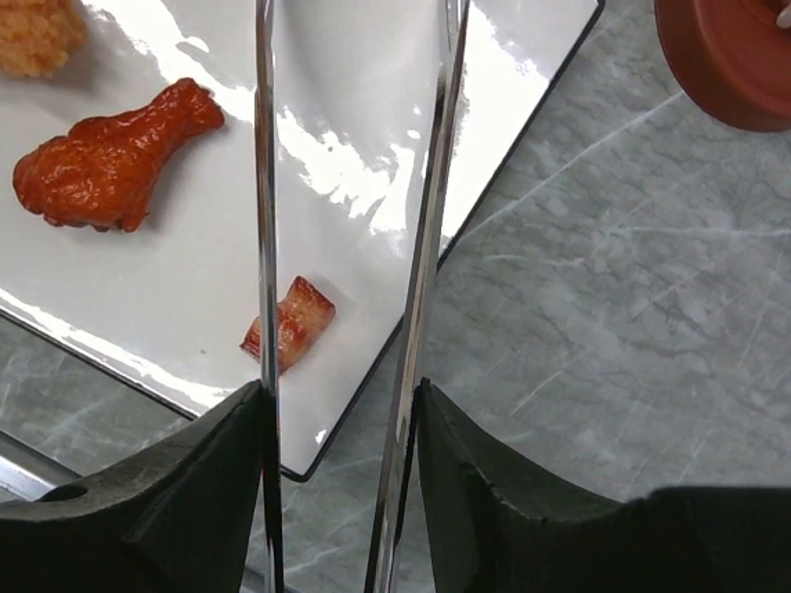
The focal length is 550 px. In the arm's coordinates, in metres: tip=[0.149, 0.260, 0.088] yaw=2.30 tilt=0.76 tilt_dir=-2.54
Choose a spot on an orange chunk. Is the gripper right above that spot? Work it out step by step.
Orange chunk: at (13, 31)
Spot straight below the gripper: (326, 355)
Error right in the picture ≈ -0.094 m
Error up in the picture ≈ 0.104 m
Picture right, in the arm's axes = (cos(yaw), sin(yaw)) = (cos(2.30), sin(2.30)) = (-0.666, 0.746)
Picture up, in the arm's axes = (-sin(yaw), cos(yaw)) = (-0.746, -0.666)
Move = error right * picture right + error up * picture up = -0.094 * (-0.666, 0.746) + 0.104 * (-0.746, -0.666) = (-0.015, -0.139) m
Target = tip + move = (0.149, 0.260) + (-0.015, -0.139) = (0.134, 0.121) m
Length of the move = sqrt((-0.015)^2 + (-0.139)^2) = 0.140 m
Lined up (within 0.02 m)? 0.140 >= 0.02, so no
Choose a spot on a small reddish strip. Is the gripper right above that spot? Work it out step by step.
Small reddish strip: at (288, 325)
Spot straight below the gripper: (326, 355)
Error right in the picture ≈ -0.014 m
Error up in the picture ≈ 0.014 m
Picture right, in the arm's axes = (cos(yaw), sin(yaw)) = (cos(2.30), sin(2.30)) = (-0.666, 0.746)
Picture up, in the arm's axes = (-sin(yaw), cos(yaw)) = (-0.746, -0.666)
Move = error right * picture right + error up * picture up = -0.014 * (-0.666, 0.746) + 0.014 * (-0.746, -0.666) = (-0.001, -0.020) m
Target = tip + move = (0.149, 0.260) + (-0.001, -0.020) = (0.148, 0.240) m
Length of the move = sqrt((-0.001)^2 + (-0.020)^2) = 0.02002 m
Lined up (within 0.02 m)? 0.02002 >= 0.02, so no
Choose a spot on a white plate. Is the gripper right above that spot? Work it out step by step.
White plate: at (183, 277)
Spot straight below the gripper: (326, 355)
Error right in the picture ≈ -0.054 m
Error up in the picture ≈ 0.031 m
Picture right, in the arm's axes = (cos(yaw), sin(yaw)) = (cos(2.30), sin(2.30)) = (-0.666, 0.746)
Picture up, in the arm's axes = (-sin(yaw), cos(yaw)) = (-0.746, -0.666)
Move = error right * picture right + error up * picture up = -0.054 * (-0.666, 0.746) + 0.031 * (-0.746, -0.666) = (0.013, -0.061) m
Target = tip + move = (0.149, 0.260) + (0.013, -0.061) = (0.162, 0.199) m
Length of the move = sqrt(0.013^2 + (-0.061)^2) = 0.062 m
Lined up (within 0.02 m)? 0.062 >= 0.02, so no
